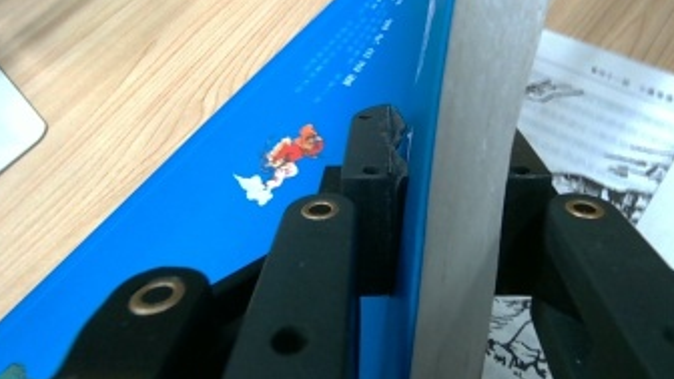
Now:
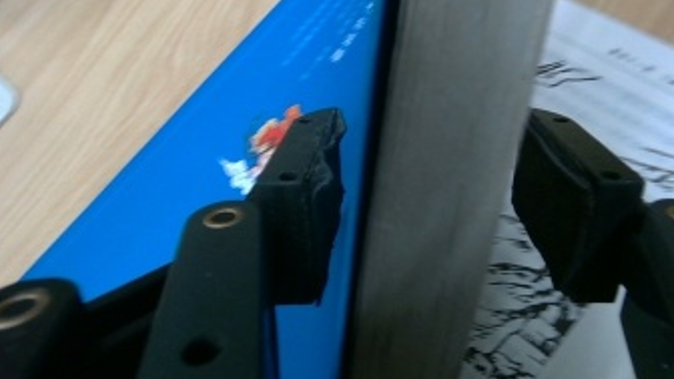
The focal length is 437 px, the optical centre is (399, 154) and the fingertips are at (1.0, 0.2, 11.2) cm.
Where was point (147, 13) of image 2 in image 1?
[184, 58]
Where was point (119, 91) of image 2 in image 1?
[146, 129]
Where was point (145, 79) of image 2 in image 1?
[174, 119]
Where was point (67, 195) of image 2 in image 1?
[80, 227]
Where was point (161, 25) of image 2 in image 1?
[197, 69]
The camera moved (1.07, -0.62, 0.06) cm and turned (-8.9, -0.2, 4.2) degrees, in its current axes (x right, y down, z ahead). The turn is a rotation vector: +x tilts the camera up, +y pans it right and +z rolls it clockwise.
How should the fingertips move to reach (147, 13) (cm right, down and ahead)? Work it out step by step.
In image 1: (184, 58)
Lens distortion: small
With the camera's turn undone = (184, 58) rotated by (8.9, 0.2, -4.2) degrees = (167, 1)
Parallax in x = 167 - 147 = 20 px
Pixels from centre = 167 - 399 = -232 px
Depth = (focal length * move right - pixels from centre * move ahead) / parallax = (437 * 1.07 - (-232) * 0.06) / 20 = (467.59 - (-13.92)) / 20 = 481.51 / 20 = 24.1 cm
Right of the camera ~ -14.0 cm
Down from the camera ~ -7.9 cm
From the fingertips = (right, down, depth) - fingertips = (-14.0, -7.9, 24.1) - (1.0, 0.2, 11.2) = (-15.0, -8.1, 12.9) cm
Between the fingers? no
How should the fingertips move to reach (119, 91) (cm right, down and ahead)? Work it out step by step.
In image 1: (146, 129)
Lens distortion: small
With the camera's turn undone = (146, 129) rotated by (8.9, 0.2, -4.2) degrees = (140, 79)
Parallax in x = 140 - 119 = 21 px
Pixels from centre = 140 - 399 = -259 px
Depth = (focal length * move right - pixels from centre * move ahead) / parallax = (437 * 1.07 - (-259) * 0.06) / 21 = (467.59 - (-15.54)) / 21 = 483.13 / 21 = 23.0 cm
Right of the camera ~ -14.9 cm
Down from the camera ~ -3.4 cm
From the fingertips = (right, down, depth) - fingertips = (-14.9, -3.4, 23.0) - (1.0, 0.2, 11.2) = (-15.9, -3.6, 11.8) cm
Between the fingers? no
